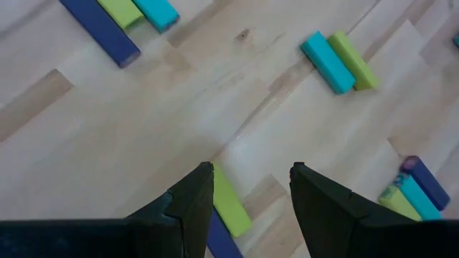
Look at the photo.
1. Scanning this image right to left, as in Arabic, would you reach the yellow-green bar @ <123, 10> before or after the centre?
After
2. Mirror the photo across its vertical centre line. From the yellow-green block @ <367, 82>, which way is the yellow-green bar now, left or right?
Right
3. Stitching this image onto the left end of a panorama, would the cyan-blue rectangular block @ <316, 47> sit nearer the stitch line than the far edge?
Yes
